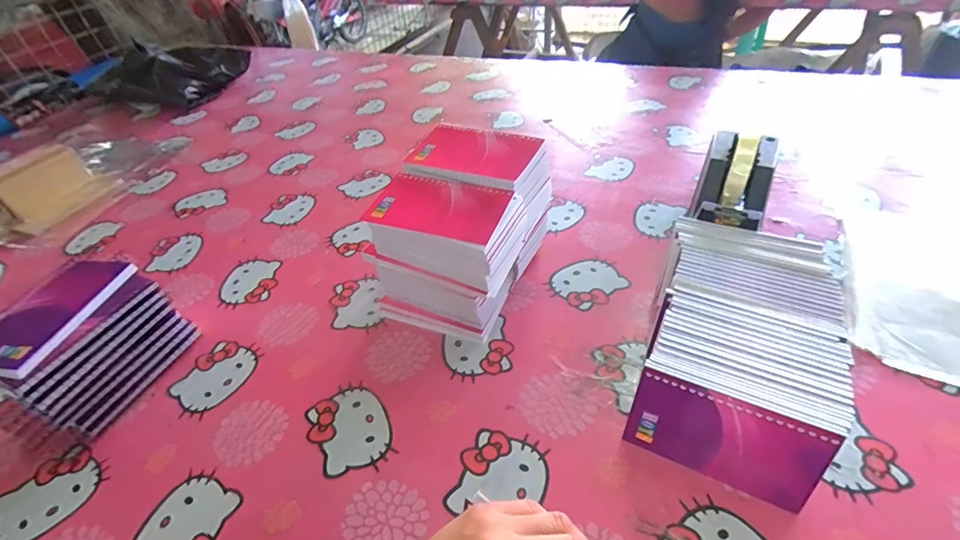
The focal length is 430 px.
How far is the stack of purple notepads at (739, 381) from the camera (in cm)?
38.6
